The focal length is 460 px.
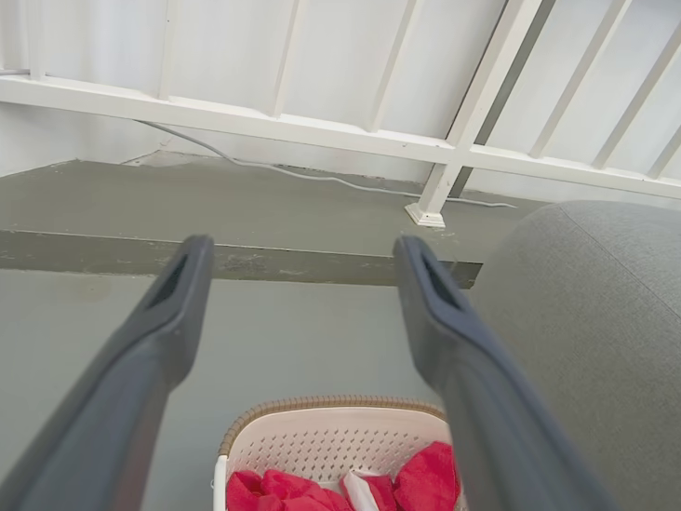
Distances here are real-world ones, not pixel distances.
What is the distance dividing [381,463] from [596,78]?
95.2cm

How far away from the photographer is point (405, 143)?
890mm

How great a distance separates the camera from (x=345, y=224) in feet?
3.058

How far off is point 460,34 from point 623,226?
0.631 meters

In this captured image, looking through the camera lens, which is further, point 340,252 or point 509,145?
point 509,145

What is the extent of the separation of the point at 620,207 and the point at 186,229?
0.663 metres

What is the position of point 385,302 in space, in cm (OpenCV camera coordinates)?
(8.4, 8.9, 88.8)

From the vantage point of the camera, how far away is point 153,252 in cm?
72.3

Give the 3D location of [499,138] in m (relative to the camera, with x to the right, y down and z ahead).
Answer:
(0.400, -0.299, 1.189)

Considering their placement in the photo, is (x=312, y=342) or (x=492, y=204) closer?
(x=312, y=342)

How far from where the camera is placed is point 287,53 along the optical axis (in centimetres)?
73.5

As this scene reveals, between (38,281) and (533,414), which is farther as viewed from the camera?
(38,281)

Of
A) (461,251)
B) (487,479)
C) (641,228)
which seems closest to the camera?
(487,479)

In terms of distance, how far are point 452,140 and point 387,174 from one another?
0.844ft

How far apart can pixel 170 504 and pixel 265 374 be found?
0.706ft

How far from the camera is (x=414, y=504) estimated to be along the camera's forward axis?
1.659 ft

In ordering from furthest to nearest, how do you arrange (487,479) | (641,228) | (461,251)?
(461,251)
(641,228)
(487,479)

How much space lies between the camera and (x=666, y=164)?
3.801 feet

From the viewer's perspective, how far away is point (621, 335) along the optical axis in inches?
21.21

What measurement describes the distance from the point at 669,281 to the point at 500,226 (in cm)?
60.7

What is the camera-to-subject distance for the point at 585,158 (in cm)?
118.2

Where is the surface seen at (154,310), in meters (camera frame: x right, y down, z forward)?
(-0.036, 0.011, 0.087)

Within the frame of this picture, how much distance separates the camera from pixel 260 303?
0.778 meters
